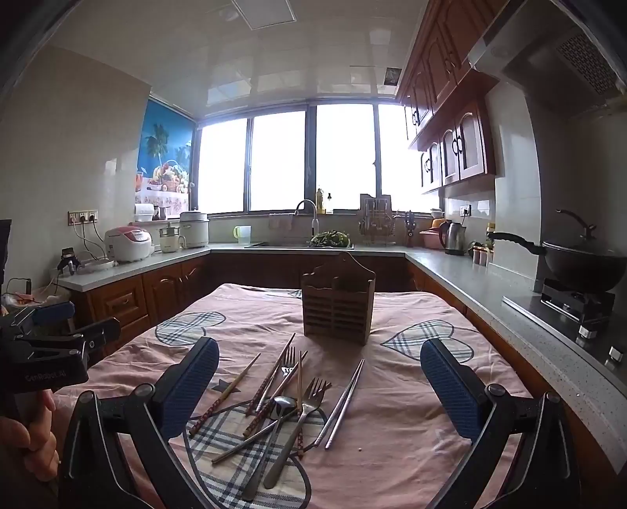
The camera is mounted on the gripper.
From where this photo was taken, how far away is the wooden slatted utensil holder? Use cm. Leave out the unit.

49.2

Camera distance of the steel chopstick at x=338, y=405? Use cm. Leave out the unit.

30.5

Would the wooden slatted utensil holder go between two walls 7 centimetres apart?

no

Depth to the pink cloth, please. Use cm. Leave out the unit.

21.9

